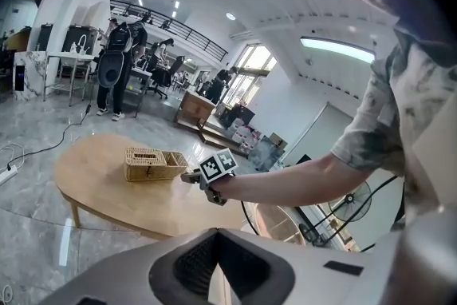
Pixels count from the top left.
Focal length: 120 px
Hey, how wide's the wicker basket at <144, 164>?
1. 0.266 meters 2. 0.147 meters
2

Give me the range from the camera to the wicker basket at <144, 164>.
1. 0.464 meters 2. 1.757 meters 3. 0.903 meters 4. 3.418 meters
1

